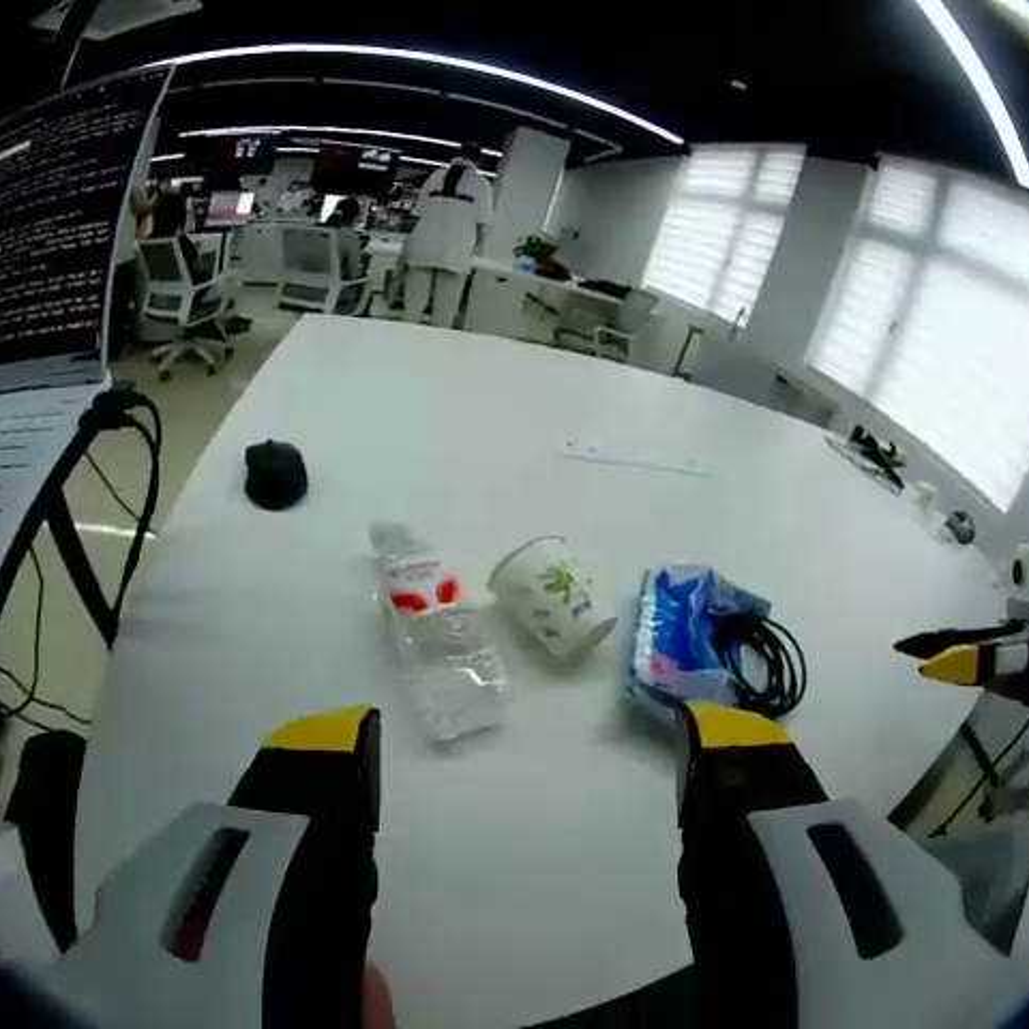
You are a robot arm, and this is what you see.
### Can you estimate how wide the white paper cup actually is?
5.7 centimetres, roughly.

### How long is the white paper cup, measured along its longest visible side?
My estimate is 9.0 centimetres.

### Could you work out the distance between the white paper cup at (543, 584) and the plastic bottle at (453, 669)?
~8.7 centimetres

### What's the range from the camera to the plastic bottle?
Depth: 28.6 centimetres.

